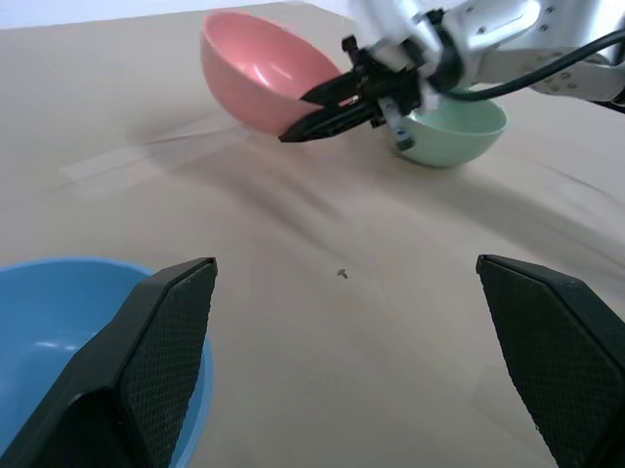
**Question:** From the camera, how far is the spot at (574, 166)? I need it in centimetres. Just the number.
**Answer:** 42.0

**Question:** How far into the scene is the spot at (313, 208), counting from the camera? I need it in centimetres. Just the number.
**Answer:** 31.1

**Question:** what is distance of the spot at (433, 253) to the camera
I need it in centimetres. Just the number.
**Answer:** 28.9

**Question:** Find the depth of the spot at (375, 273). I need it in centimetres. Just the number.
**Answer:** 26.7

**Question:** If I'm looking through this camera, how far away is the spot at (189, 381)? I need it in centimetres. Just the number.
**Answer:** 7.9

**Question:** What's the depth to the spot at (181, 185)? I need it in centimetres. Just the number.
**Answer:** 31.7

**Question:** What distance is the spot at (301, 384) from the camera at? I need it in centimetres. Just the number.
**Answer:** 20.2

